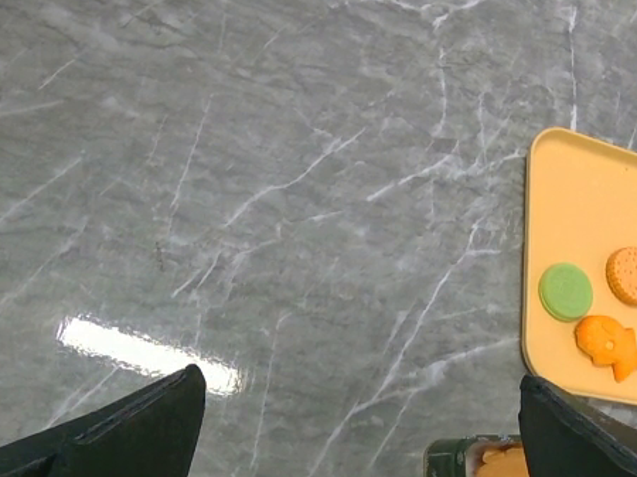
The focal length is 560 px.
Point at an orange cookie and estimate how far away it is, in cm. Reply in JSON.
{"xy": [633, 280], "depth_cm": 44.5}
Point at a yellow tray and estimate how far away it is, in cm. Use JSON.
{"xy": [599, 198], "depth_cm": 47.0}
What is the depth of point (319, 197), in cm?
38.6
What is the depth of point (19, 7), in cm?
34.8
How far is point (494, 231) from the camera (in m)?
0.428
